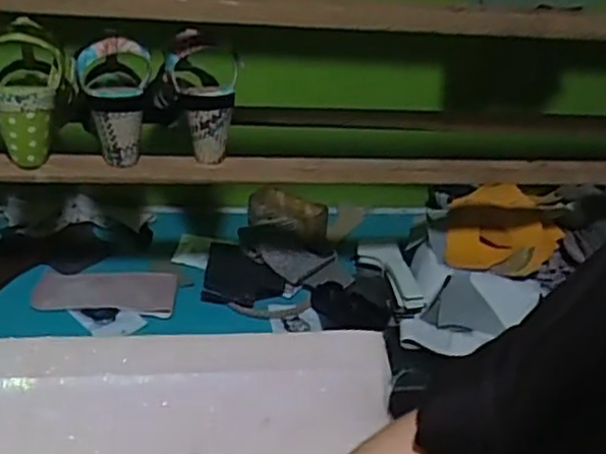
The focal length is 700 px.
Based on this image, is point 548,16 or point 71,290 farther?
point 71,290

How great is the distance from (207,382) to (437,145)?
0.525 metres

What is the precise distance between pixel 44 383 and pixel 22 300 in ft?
1.035

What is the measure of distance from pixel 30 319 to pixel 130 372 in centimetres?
31.8

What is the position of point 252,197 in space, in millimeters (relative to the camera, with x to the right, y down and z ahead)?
(-82, -47, 1132)

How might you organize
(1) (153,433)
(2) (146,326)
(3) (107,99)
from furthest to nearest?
(2) (146,326)
(3) (107,99)
(1) (153,433)

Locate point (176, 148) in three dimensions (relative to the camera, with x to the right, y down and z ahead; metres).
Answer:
(-0.161, -0.101, 0.895)

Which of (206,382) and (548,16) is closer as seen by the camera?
(206,382)

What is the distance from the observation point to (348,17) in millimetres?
698

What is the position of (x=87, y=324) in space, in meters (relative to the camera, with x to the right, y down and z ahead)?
(-0.283, 0.127, 0.916)

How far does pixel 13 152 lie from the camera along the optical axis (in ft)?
2.409

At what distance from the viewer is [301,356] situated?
2.363 ft

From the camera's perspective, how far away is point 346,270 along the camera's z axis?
1041 millimetres

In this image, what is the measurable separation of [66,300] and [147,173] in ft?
0.866

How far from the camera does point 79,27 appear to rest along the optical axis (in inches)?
27.01

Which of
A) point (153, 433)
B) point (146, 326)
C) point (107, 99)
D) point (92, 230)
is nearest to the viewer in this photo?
point (153, 433)

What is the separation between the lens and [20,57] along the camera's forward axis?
0.805 m

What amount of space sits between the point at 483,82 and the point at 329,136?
0.295 metres

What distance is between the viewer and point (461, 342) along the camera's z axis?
94.7 centimetres

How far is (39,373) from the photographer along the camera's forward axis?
657 mm

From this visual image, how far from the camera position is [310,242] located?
3.586ft

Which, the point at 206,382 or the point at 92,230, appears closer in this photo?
the point at 206,382

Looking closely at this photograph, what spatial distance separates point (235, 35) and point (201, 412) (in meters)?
0.377
